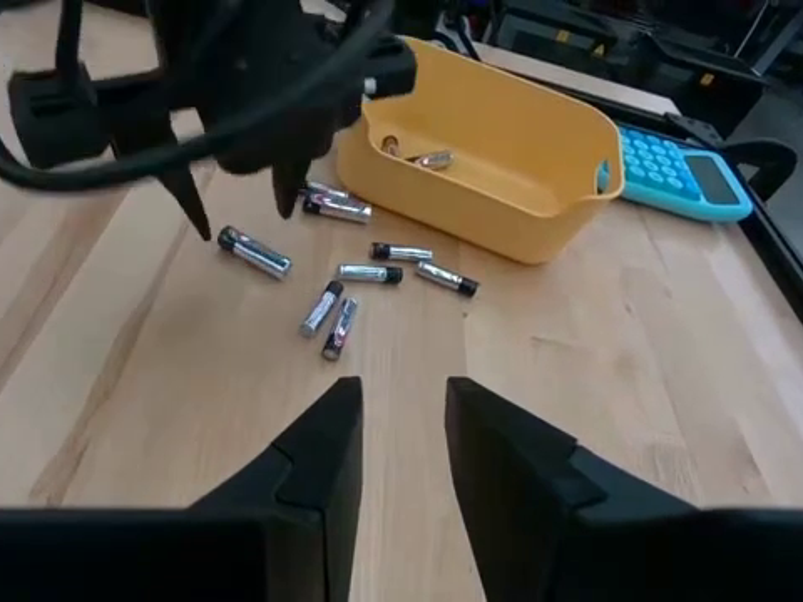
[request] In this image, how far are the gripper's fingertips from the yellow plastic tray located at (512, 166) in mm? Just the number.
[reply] 429
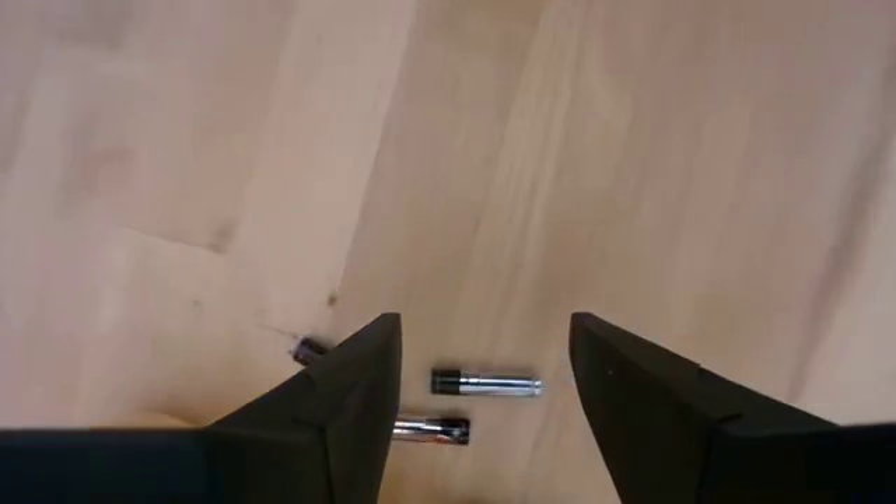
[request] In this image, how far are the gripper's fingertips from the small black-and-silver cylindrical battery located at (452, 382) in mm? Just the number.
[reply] 71
